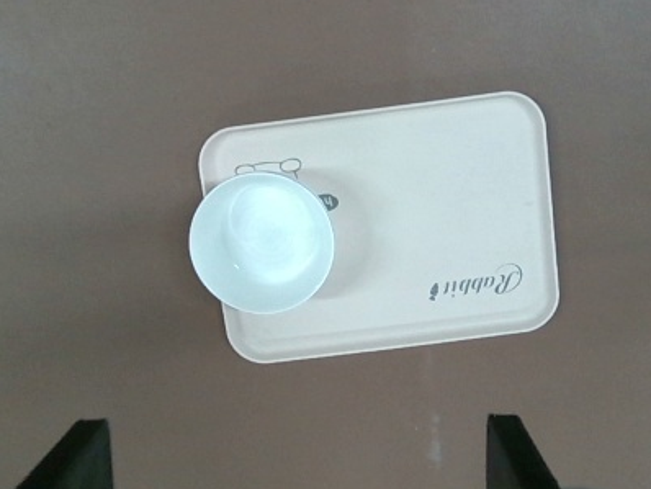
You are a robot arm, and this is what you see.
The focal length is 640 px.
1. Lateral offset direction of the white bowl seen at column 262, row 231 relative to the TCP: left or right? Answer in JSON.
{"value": "left"}
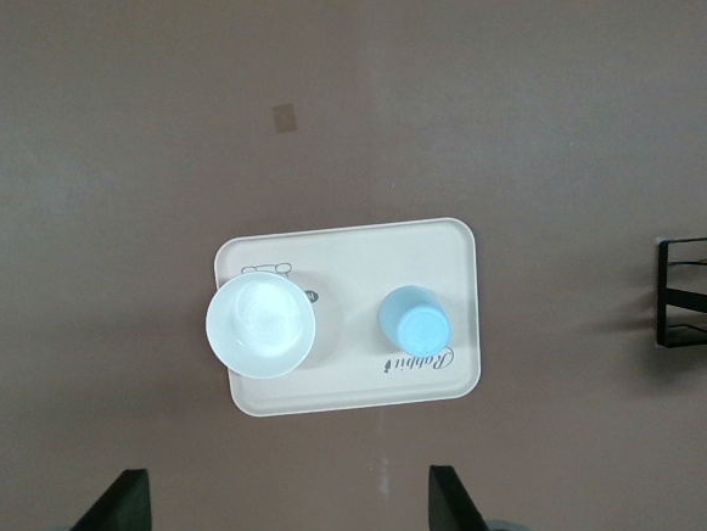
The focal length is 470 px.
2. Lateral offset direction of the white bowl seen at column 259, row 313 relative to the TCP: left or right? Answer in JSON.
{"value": "left"}
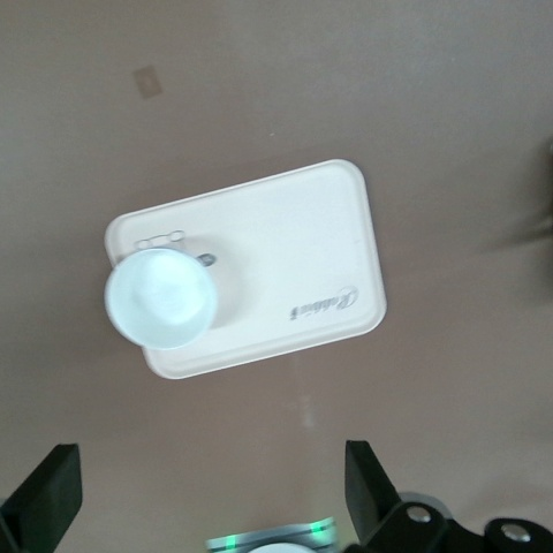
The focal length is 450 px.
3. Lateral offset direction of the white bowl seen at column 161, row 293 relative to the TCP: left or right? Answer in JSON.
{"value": "left"}
